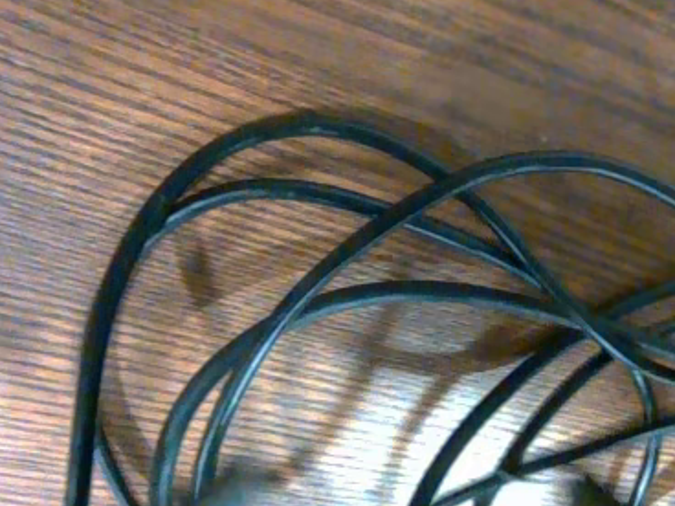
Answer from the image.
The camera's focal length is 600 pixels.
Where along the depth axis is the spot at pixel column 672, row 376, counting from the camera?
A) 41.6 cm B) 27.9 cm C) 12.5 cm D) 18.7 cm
C)
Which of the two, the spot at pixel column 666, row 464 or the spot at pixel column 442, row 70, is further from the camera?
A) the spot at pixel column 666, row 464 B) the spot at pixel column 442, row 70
A)
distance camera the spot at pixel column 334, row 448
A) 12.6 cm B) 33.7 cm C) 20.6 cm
A)
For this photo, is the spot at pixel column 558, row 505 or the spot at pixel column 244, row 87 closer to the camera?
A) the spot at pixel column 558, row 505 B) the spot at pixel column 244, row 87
B)
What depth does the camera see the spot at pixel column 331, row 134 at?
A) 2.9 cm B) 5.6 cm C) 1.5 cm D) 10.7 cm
D)
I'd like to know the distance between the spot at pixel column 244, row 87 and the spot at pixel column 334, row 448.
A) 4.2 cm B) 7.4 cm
B)
